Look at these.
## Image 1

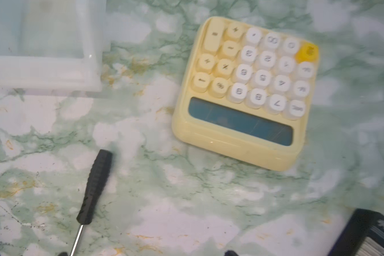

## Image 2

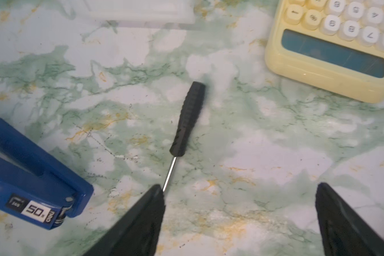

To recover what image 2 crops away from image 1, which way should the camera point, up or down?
up
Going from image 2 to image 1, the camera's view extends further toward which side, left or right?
right
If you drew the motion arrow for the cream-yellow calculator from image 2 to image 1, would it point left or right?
left
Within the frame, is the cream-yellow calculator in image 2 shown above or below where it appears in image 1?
above
